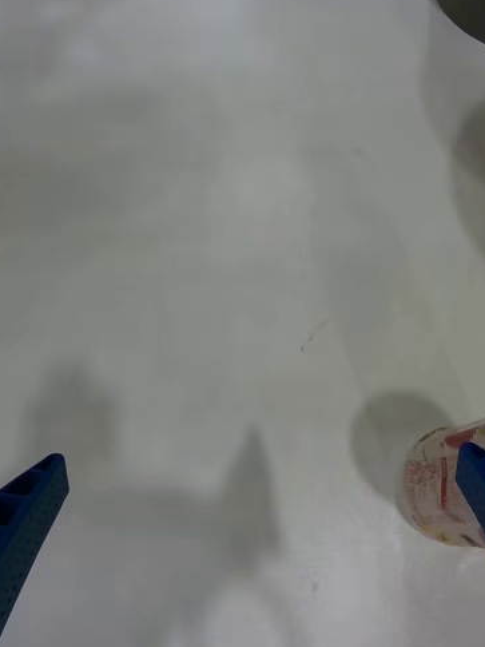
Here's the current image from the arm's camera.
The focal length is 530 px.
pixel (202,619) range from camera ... 11.5 inches.
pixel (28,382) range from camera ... 12.9 inches.
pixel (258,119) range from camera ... 16.2 inches.
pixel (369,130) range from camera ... 16.5 inches.
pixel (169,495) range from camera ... 12.3 inches.
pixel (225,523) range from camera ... 12.2 inches.
